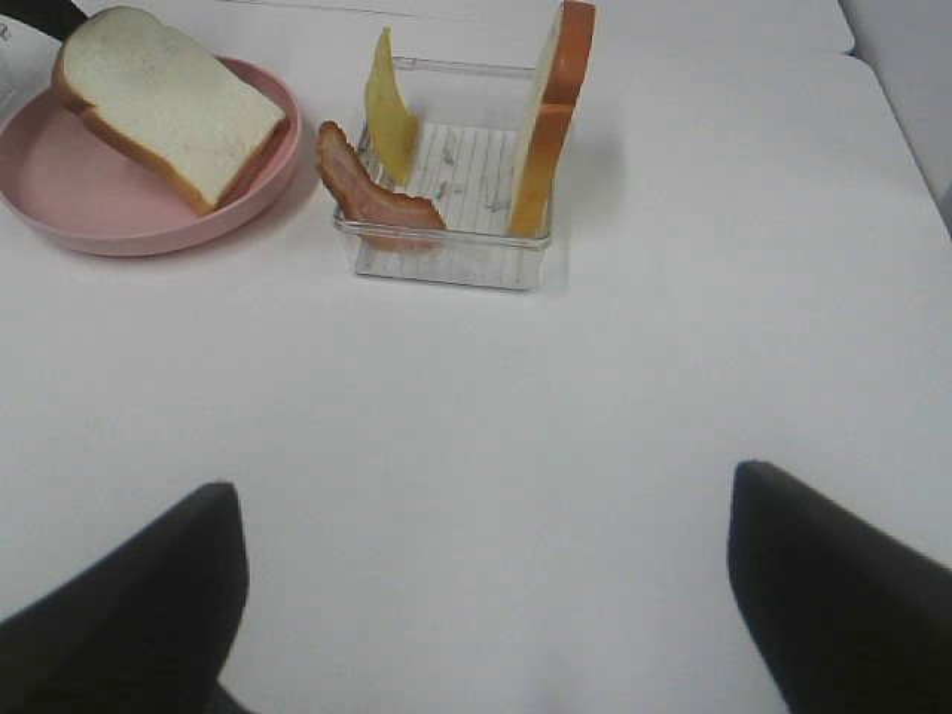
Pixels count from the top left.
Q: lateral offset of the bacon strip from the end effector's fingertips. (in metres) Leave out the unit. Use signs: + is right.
-0.062
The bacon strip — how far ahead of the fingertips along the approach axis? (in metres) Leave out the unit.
0.366
